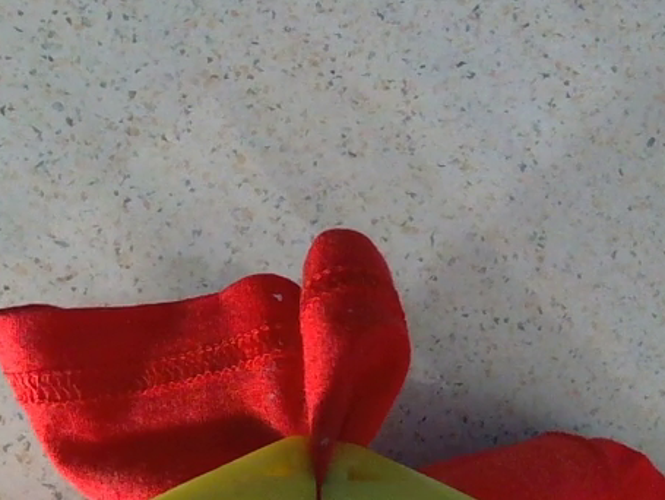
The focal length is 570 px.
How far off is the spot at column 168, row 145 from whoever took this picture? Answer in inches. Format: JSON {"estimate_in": 8.4}
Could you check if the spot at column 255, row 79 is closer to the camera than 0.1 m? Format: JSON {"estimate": false}
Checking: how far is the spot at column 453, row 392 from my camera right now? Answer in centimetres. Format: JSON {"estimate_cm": 23.9}
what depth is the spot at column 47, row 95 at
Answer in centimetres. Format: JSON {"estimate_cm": 20.3}
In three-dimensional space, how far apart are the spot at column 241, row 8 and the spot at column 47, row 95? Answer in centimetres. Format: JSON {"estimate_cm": 8.1}
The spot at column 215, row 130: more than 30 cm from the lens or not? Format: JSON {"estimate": false}
